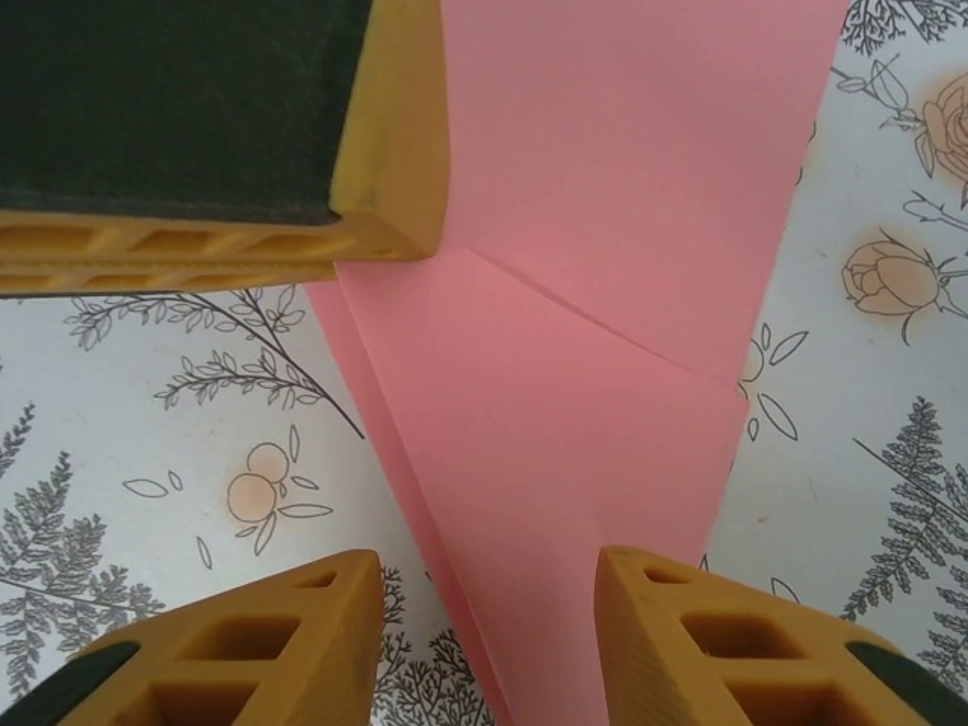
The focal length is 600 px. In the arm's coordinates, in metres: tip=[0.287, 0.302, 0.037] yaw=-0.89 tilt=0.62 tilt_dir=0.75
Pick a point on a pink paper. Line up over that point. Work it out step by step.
Pink paper: pixel (560, 442)
Where the gripper would land: (494, 556)
Gap right in the picture ≈ 0.013 m
Gap up in the picture ≈ 0.021 m
Picture right, in the arm's axes = (cos(yaw), sin(yaw)) = (cos(-0.89), sin(-0.89)) = (0.629, -0.777)
Picture up, in the arm's axes = (-sin(yaw), cos(yaw)) = (0.777, 0.629)
Move = gap right × picture right + gap up × picture up = 0.013 × (0.629, -0.777) + 0.021 × (0.777, 0.629) = (0.024, 0.003) m
New position = tip + move = (0.287, 0.302) + (0.024, 0.003) = (0.311, 0.305) m
Distance to move = √(0.024² + 0.003²) = 0.024 m
Lined up before moving (within 0.02 m)? 0.024 ≥ 0.02, so no
